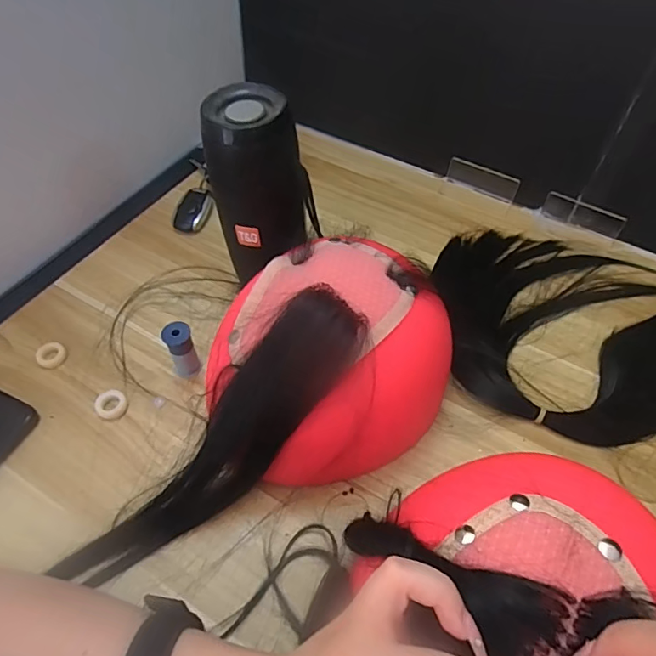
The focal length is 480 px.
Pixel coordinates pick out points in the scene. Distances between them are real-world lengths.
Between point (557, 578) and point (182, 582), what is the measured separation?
230 millimetres

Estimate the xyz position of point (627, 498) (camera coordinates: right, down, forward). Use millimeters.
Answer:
(167, 95, 269)

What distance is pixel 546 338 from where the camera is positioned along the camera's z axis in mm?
440

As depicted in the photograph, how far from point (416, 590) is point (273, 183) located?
0.27 m

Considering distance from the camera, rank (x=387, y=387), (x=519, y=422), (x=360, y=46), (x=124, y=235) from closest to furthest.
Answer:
(x=387, y=387) < (x=519, y=422) < (x=124, y=235) < (x=360, y=46)

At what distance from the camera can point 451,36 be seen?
57.2cm

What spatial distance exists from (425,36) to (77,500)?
0.60 metres

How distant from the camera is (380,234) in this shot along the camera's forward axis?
1.665 ft

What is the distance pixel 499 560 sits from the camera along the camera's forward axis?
8.55 inches

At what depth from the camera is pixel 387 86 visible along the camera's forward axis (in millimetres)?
594

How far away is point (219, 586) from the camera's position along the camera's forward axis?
316 millimetres

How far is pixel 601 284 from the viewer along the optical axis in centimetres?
48.4

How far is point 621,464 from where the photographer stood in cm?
37.0

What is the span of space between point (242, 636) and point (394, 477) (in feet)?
0.47

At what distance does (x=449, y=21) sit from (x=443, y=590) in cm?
60.3

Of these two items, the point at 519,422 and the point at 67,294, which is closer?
the point at 519,422

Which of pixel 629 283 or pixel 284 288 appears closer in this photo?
pixel 284 288

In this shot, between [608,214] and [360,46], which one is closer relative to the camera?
[608,214]

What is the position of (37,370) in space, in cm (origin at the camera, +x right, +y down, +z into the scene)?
(-24.3, 3.5, 40.3)

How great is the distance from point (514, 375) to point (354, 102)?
39.1 cm

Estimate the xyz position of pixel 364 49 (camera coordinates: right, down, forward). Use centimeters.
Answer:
(4.3, -32.6, 56.4)

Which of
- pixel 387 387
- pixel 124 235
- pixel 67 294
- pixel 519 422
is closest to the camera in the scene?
pixel 387 387

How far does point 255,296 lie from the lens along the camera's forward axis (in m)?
0.32
